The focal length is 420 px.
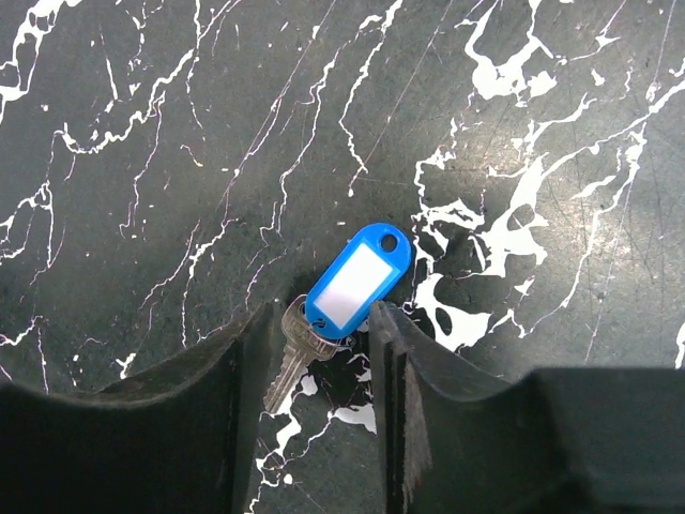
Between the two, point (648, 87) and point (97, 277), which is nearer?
point (648, 87)

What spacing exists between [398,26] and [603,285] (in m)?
0.107

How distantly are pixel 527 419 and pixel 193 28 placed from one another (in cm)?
18.3

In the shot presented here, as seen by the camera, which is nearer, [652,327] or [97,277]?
[652,327]

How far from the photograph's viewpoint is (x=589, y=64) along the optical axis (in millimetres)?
125

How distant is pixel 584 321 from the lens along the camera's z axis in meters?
0.133

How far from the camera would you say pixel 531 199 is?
134mm

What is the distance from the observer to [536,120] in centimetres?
13.1

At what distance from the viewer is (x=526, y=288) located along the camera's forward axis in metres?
0.138

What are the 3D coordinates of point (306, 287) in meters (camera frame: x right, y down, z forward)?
(-0.014, 0.010, 0.162)

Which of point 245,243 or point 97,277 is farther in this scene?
point 97,277

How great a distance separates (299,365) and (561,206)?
4.32 inches

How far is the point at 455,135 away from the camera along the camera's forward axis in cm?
13.9

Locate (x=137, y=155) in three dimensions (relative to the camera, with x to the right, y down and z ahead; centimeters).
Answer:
(-8.9, -4.5, 18.0)

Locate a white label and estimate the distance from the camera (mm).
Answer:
(355, 281), 151 mm

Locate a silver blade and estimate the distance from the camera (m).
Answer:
(291, 359), 0.167 m

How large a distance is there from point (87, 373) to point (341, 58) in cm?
18.6

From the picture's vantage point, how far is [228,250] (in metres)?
0.171

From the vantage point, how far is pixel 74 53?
0.606ft
